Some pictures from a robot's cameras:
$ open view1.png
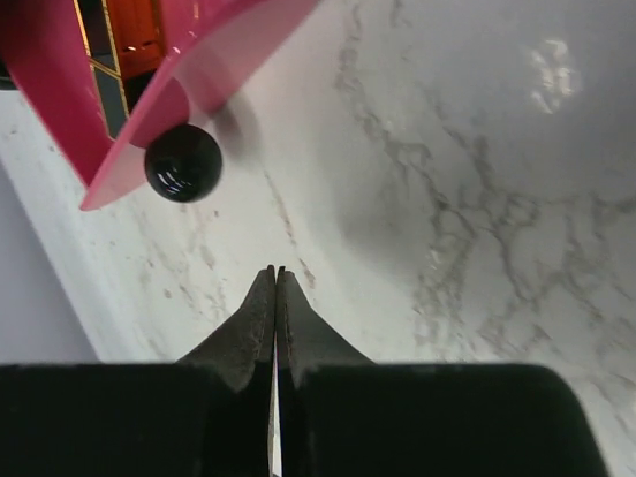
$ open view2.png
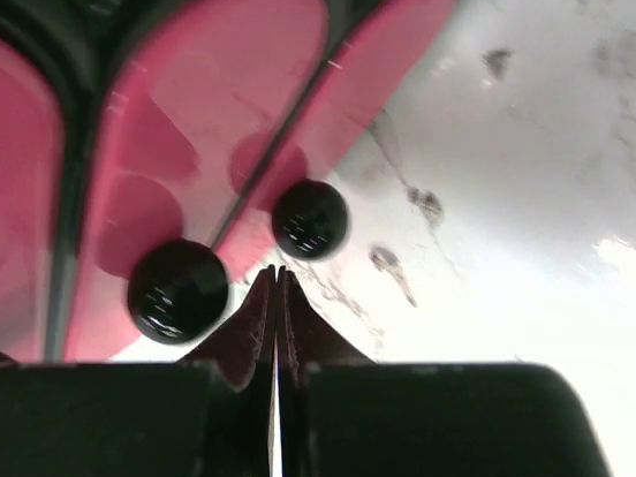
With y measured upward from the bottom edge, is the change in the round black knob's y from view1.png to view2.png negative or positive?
negative
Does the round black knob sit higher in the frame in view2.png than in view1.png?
no
